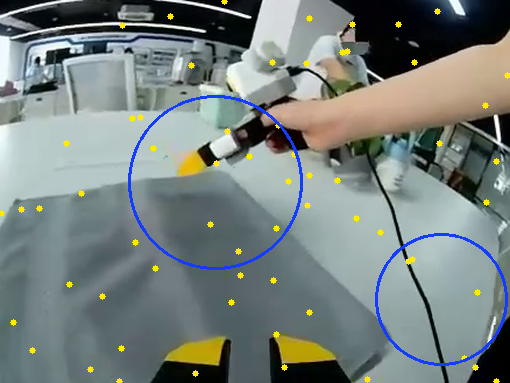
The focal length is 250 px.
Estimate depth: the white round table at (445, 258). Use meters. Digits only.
0.363
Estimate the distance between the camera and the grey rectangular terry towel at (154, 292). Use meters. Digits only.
0.178
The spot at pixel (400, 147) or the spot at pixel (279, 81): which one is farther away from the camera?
spot at pixel (400, 147)
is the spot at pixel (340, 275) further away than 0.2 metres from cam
yep
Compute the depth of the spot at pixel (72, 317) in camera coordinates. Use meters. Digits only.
0.131
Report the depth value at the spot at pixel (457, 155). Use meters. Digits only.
4.898
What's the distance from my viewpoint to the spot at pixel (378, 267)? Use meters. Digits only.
0.291
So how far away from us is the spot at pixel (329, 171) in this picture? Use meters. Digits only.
0.630
